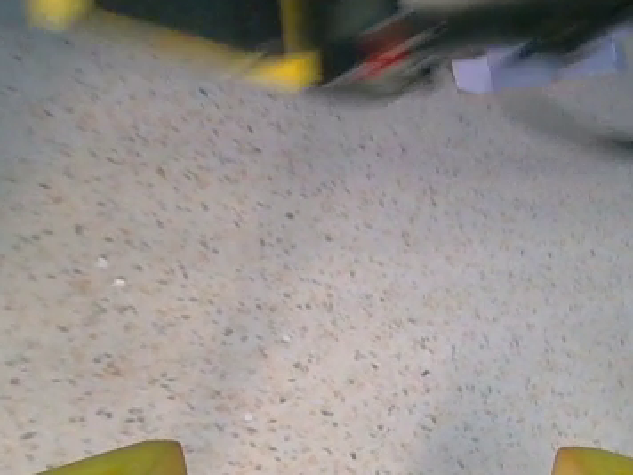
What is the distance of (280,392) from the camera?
0.32 metres

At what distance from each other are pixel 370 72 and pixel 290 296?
17.7cm

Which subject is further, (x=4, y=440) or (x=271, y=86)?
(x=271, y=86)

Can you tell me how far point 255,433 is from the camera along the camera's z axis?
1.001ft

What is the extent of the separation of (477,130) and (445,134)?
0.03m

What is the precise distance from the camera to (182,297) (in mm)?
306

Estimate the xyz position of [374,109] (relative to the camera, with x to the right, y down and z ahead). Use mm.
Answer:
(35, -76, 409)

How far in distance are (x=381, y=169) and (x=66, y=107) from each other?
0.566 ft

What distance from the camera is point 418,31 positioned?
163mm

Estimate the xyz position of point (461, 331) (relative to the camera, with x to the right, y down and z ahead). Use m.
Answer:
(0.083, 0.054, 0.392)

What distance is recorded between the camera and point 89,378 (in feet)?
0.90

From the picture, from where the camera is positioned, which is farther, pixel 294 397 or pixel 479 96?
pixel 479 96

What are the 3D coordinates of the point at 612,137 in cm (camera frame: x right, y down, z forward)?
(24.4, -8.2, 55.5)

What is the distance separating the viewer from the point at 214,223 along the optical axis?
12.83 inches

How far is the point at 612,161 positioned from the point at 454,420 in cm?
28.8

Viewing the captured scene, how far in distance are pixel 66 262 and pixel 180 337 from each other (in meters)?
0.06

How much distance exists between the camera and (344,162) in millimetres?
382

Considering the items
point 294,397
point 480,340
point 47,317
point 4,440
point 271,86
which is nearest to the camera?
point 4,440

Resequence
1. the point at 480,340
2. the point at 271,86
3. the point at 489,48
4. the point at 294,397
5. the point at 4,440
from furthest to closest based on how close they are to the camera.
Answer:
the point at 480,340 > the point at 271,86 > the point at 294,397 > the point at 4,440 > the point at 489,48

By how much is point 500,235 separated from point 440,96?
98 mm

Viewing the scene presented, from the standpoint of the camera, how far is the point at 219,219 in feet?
1.08

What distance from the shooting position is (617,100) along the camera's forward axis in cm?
58.0
